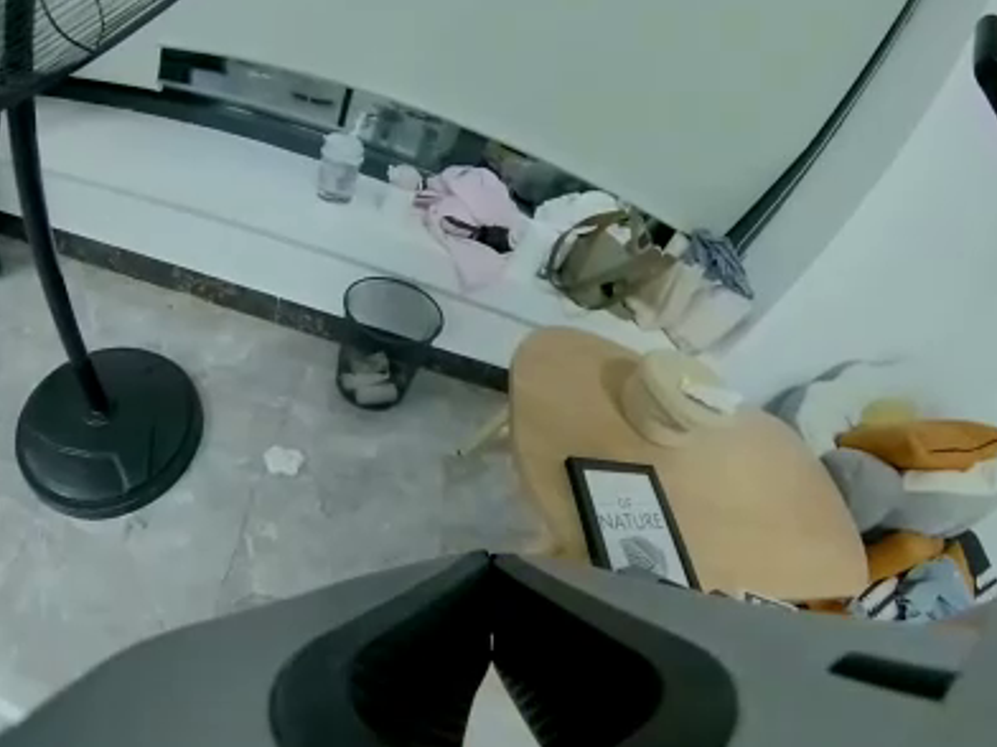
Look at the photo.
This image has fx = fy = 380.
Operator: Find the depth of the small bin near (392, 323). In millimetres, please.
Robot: Its depth is about 948 mm.
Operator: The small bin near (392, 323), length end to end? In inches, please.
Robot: Estimated 12.6 in.
